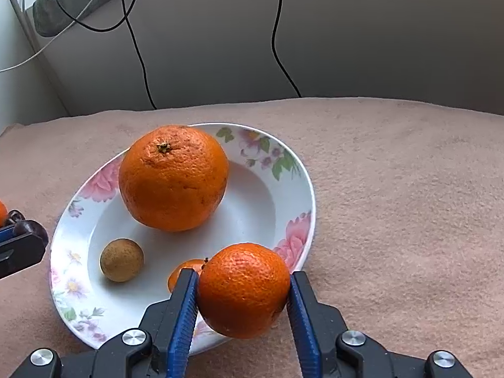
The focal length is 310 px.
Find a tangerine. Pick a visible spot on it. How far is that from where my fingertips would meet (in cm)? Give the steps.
Where the fingertips would meet: pixel (241, 286), depth ≈ 12.9 cm
Tangerine: pixel (174, 172), depth ≈ 17.0 cm
Ahead = object depth − fingertip depth = 17.0 − 12.9 = 4.1 cm
Right of the fingertips ≈ -3.7 cm
Down from the fingertips ≈ -5.2 cm
Distance = √(ahead² + right² + down²) = √(4.1² + (-3.7)² + (-5.2)²) = 7.6 cm
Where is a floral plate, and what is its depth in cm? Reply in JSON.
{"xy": [266, 206], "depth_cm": 19.1}
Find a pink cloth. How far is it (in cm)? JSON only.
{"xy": [462, 235], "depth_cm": 15.9}
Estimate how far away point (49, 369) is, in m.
0.058
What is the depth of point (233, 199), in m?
0.210
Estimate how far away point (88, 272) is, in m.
0.183
